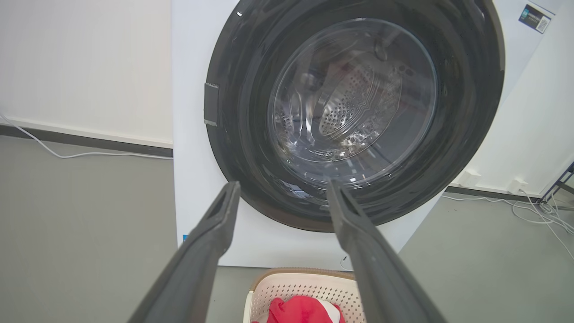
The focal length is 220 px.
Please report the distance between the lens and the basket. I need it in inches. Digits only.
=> 18.9
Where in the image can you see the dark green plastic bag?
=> dark green plastic bag not visible
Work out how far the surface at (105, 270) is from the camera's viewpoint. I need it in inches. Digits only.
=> 20.5
